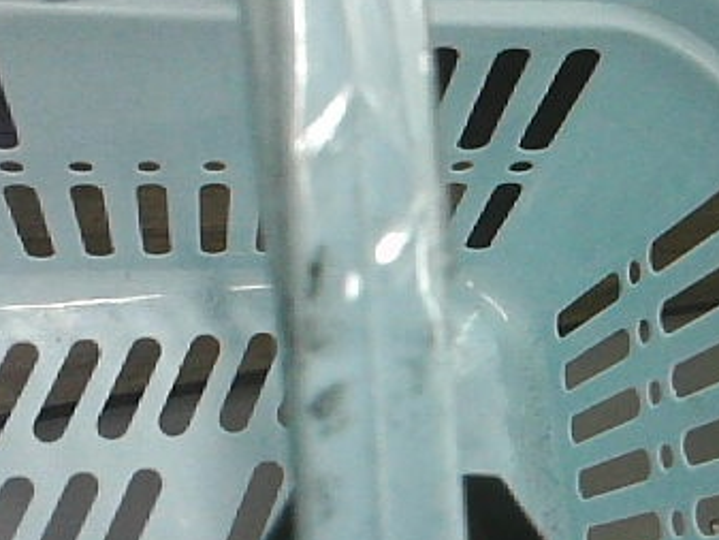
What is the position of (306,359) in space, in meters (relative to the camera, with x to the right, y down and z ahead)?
(-0.004, 0.007, 0.081)

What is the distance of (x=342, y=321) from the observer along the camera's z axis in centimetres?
8.2

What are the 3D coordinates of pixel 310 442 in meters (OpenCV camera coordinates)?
(-0.004, 0.013, 0.081)

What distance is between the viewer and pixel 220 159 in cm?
27.5

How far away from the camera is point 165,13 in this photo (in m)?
0.217

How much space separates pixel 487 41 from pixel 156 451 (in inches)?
6.46

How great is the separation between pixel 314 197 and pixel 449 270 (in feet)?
0.859

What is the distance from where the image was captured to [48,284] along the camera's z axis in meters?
0.330

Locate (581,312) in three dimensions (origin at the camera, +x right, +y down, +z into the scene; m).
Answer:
(0.071, 0.014, 0.336)

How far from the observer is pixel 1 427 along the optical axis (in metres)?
0.315

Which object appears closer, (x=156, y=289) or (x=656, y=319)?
(x=656, y=319)

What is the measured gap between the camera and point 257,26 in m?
0.088

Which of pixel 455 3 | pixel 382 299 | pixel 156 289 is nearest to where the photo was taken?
pixel 382 299

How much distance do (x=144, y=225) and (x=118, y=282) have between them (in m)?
0.031

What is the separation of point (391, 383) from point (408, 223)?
13mm

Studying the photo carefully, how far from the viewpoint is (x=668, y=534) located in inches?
10.53

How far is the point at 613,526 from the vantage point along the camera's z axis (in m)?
0.310

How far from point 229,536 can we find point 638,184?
6.23 inches

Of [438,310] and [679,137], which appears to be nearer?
[438,310]

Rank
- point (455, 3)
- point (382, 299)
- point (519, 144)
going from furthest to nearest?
point (519, 144) > point (455, 3) > point (382, 299)

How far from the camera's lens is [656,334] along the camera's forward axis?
11.09 inches
